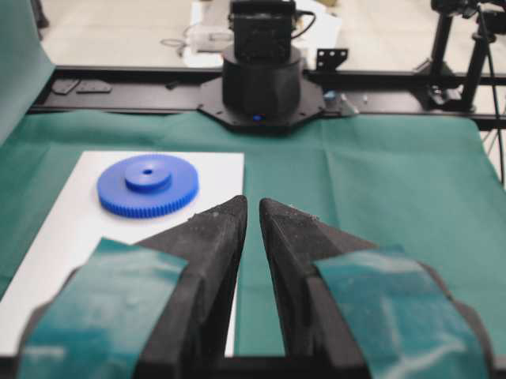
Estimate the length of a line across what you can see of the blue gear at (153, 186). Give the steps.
Real size ~ 12.2 cm
Endpoints: (97, 186), (198, 186)
Size in pixels = 198 - 97 = 101 px
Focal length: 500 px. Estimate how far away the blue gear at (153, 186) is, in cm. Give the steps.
Depth = focal length * real size / size in pixels = 500 * 12.2 / 101 = 60.4 cm
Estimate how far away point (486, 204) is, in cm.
61.6
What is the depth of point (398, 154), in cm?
71.8
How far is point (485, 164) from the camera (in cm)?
69.4
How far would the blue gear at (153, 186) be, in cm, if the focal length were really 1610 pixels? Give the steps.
Depth = focal length * real size / size in pixels = 1610 * 12.2 / 101 = 194.5 cm
